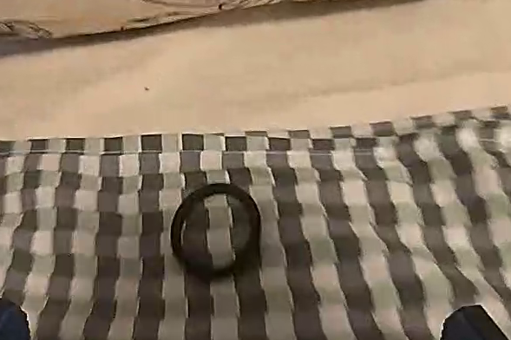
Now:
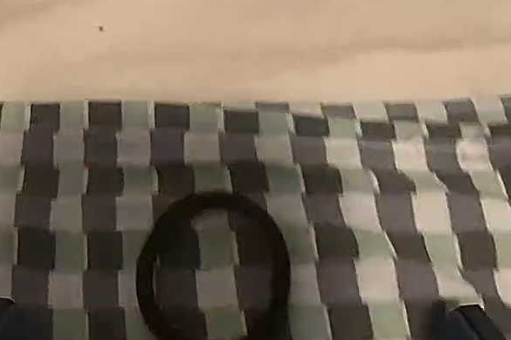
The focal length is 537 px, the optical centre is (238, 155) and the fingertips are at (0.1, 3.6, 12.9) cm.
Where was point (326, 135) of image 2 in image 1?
[289, 149]
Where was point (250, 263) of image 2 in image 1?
[239, 225]
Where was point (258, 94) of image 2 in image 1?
[248, 126]
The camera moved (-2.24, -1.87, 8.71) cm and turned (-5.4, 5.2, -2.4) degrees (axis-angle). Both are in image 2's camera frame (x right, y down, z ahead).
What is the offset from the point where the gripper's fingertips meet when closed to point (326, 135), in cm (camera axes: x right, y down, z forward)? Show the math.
Same point in image 1: (289, 149)
Lens distortion: small
Corrected for the turn = (289, 149) rotated by (5.4, -5.2, 2.4) degrees = (241, 99)
Shift in x = 241 - 326 = -85 px
Pixels from centre = 241 - 238 = 3 px
Depth = (focal length × move right - pixels from centre × move ahead) / shift = (537 × (-2.24) - 3 × 8.71) / (-85) = (-1202.88 - 26.13) / (-85) = -1229.01 / (-85) = 14.5 cm
Right of the camera = (x - centre x) × depth / focal length = (326 - 238) × 14.5 / 537 = 2.4 cm
Down from the camera = (y - centre y) × depth / focal length = (135 - 155) × 14.5 / 537 = -0.5 cm
Offset = (right, down, depth) - fingertips = (2.4, -0.5, 14.5) - (0.1, 3.6, 12.9) = (2.3, -4.1, 1.6) cm
Would closing now pinch that exact spot? no
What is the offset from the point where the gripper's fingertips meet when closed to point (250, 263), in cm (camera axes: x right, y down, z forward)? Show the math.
Same point in image 1: (239, 225)
Lens distortion: small
Corrected for the turn = (239, 225) rotated by (5.4, -5.2, 2.4) degrees = (188, 173)
Shift in y = 173 - 263 = -90 px
Pixels from centre = 173 - 155 = 18 px
Depth = (focal length × move down - pixels from centre × move ahead) / shift = (537 × (-1.87) - 18 × 8.71) / (-90) = (-1004.19 - 156.78) / (-90) = -1160.97 / (-90) = 12.9 cm
Right of the camera = (x - centre x) × depth / focal length = (250 - 238) × 12.9 / 537 = 0.3 cm
Down from the camera = (y - centre y) × depth / focal length = (263 - 155) × 12.9 / 537 = 2.6 cm
Offset = (right, down, depth) - fingertips = (0.3, 2.6, 12.9) - (0.1, 3.6, 12.9) = (0.2, -1.0, 0.0) cm
Would closing now pinch that exact spot? yes
